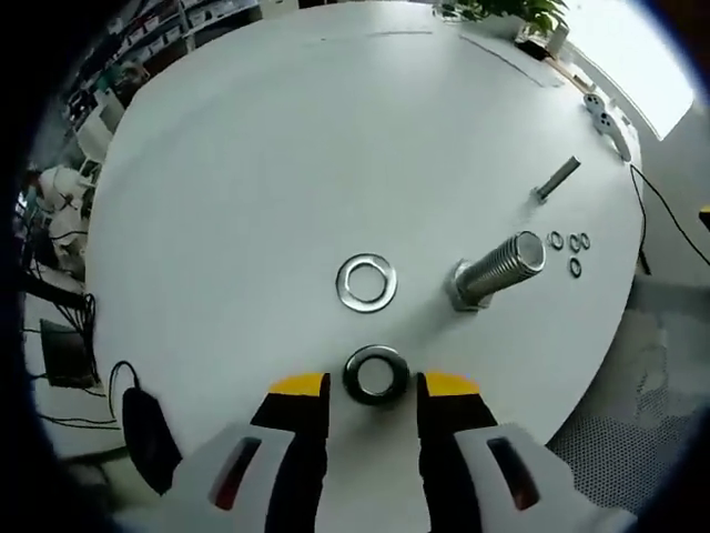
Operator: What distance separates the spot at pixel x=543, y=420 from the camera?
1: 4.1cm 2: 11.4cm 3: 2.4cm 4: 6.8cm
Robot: 2
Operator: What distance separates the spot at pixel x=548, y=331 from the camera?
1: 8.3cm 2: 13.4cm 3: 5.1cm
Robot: 2
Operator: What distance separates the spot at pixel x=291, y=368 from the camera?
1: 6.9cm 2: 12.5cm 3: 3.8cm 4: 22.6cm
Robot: 2
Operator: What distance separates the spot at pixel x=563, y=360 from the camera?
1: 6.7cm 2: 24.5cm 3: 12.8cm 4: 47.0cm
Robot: 3
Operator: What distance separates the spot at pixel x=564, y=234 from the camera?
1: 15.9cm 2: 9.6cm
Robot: 1
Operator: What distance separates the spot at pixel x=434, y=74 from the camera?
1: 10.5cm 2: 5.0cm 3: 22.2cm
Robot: 3
